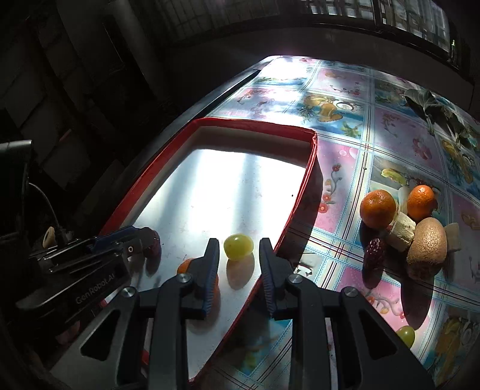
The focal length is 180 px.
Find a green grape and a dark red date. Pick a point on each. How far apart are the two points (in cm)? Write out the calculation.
Green grape: pixel (238, 247), depth: about 15.2 cm
Dark red date: pixel (153, 244), depth: about 17.1 cm
Offset across the image: about 8.7 cm
Depth offset = 17.1 - 15.2 = 1.9 cm
Total distance = sqrt(offset across the image^2 + depth offset^2) = sqrt(8.7^2 + 1.9^2) = 8.9 cm
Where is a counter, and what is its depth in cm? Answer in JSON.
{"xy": [339, 161], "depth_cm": 19.9}
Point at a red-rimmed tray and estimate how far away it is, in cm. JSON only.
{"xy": [300, 190], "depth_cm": 15.5}
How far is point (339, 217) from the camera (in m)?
0.16
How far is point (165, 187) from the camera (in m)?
0.25
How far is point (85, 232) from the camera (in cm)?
25.1
